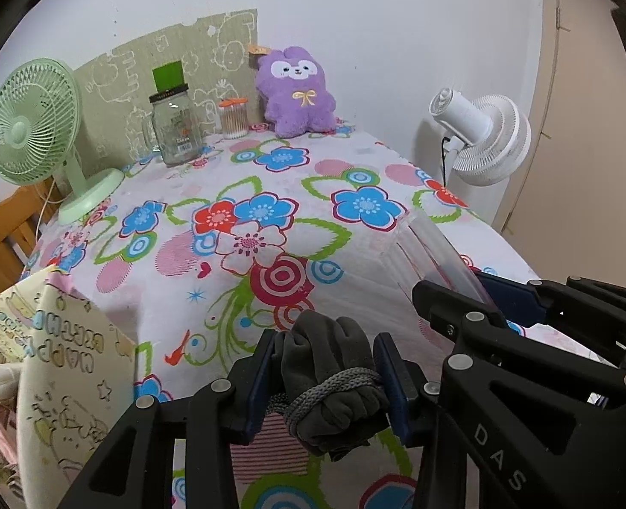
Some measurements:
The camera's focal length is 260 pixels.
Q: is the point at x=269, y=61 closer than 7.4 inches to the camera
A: Nope.
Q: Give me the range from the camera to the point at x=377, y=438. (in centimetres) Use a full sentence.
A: Relative to the camera, the point at x=377, y=438 sits at a depth of 12.0 centimetres.
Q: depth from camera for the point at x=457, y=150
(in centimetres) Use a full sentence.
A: Along the camera's viewing axis, the point at x=457, y=150 is 58.1 centimetres out.
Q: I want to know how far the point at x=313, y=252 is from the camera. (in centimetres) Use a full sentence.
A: The point at x=313, y=252 has a depth from the camera of 22.9 centimetres.
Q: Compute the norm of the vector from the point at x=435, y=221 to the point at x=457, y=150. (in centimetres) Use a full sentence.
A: The Euclidean distance from the point at x=435, y=221 to the point at x=457, y=150 measures 47.8 centimetres.
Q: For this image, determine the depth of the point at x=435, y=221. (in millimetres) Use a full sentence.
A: The point at x=435, y=221 is at a depth of 255 millimetres.
